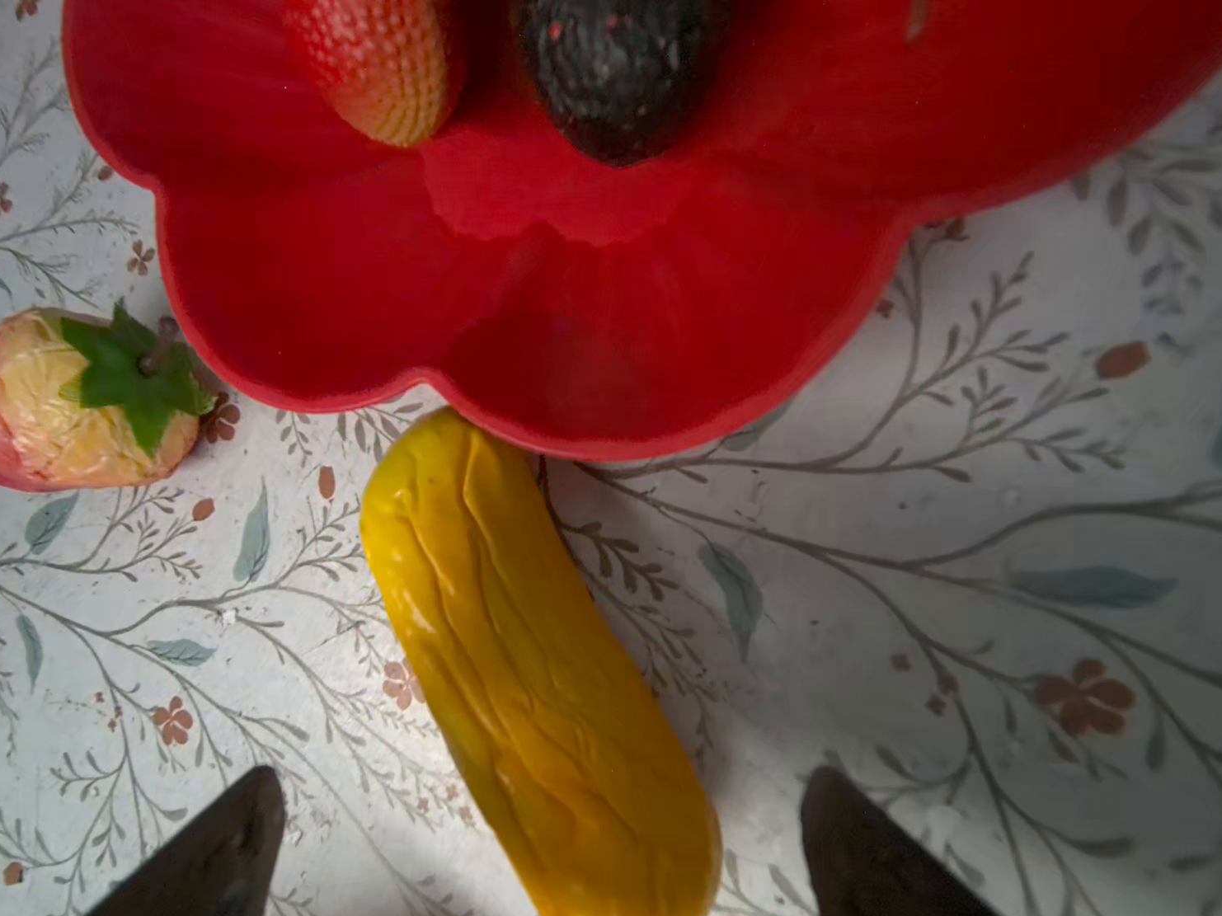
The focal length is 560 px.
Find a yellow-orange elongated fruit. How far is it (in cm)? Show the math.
Position in the image: (564, 747)
Opposite edges: (447, 743), (622, 648)
Apparent size = √((622 − 447)² + (743 − 648)²) = 199 px
Actual size ≈ 4.2 cm
Distance = focal length × actual size / apparent size = 560 × 4.2 / 199 = 11.8 cm
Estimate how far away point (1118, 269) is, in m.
0.121
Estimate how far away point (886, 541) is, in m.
0.130
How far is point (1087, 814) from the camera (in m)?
0.117
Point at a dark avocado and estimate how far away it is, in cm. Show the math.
Position in the image: (618, 59)
Opposite edges: (534, 83), (709, 83)
Apparent size = 709 − 534 = 175 px
Actual size ≈ 3.6 cm
Distance = focal length × actual size / apparent size = 560 × 3.6 / 175 = 11.5 cm
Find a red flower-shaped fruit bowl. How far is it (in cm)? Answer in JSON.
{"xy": [613, 311], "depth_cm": 13.5}
